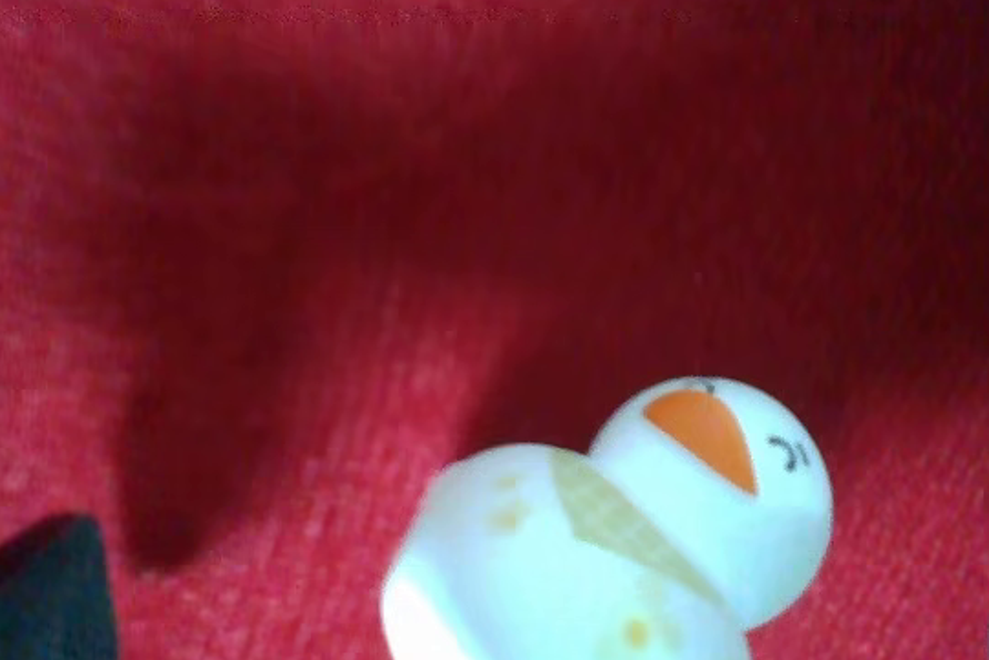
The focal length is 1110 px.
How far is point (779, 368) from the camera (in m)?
0.131
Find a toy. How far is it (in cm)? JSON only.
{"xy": [574, 595], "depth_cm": 9.9}
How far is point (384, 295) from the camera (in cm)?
12.6
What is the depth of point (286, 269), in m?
0.125
